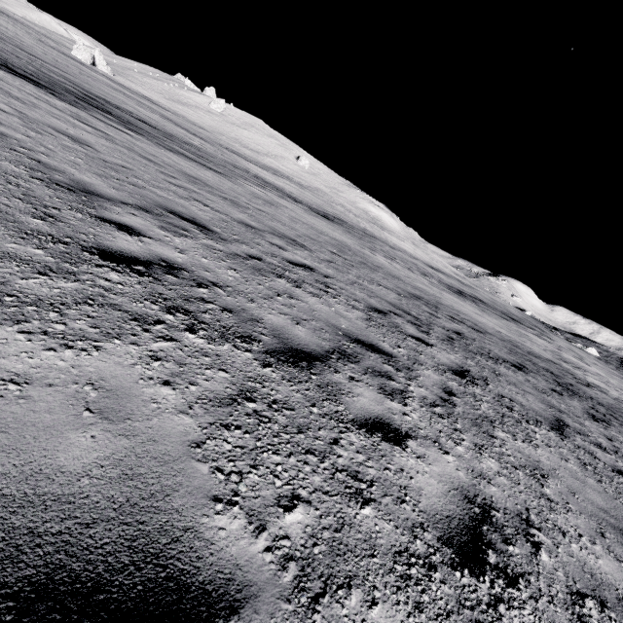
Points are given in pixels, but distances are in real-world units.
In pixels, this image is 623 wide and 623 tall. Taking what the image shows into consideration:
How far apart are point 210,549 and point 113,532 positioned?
43 centimetres

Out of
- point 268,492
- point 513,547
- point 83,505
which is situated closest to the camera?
point 83,505

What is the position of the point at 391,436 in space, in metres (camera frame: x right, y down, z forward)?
(0.77, 1.21, 3.01)

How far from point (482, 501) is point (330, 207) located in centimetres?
4888

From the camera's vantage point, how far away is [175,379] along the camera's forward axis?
227 cm

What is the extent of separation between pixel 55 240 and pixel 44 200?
1130 mm

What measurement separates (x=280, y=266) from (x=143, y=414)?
15.7ft

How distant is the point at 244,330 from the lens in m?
3.39

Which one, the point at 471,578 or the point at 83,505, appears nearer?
the point at 83,505

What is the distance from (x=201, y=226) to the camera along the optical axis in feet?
19.9

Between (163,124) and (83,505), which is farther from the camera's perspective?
(163,124)

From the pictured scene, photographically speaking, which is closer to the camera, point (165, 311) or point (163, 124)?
point (165, 311)

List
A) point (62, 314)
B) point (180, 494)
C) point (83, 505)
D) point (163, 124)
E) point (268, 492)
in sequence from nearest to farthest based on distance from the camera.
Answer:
point (83, 505)
point (180, 494)
point (268, 492)
point (62, 314)
point (163, 124)

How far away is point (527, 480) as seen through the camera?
3.59 meters

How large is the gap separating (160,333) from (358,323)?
3664 mm

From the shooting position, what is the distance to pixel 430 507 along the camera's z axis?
2.42 metres

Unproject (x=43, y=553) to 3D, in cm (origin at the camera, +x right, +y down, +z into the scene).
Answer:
(-101, 91, 118)

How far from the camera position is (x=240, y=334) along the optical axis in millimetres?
3275

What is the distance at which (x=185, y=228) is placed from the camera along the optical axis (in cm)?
547

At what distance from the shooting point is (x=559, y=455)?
4.83m

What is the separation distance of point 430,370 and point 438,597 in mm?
3809

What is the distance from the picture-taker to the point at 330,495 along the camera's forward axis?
6.73ft

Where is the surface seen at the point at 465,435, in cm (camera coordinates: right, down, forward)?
(189, 152, 381)
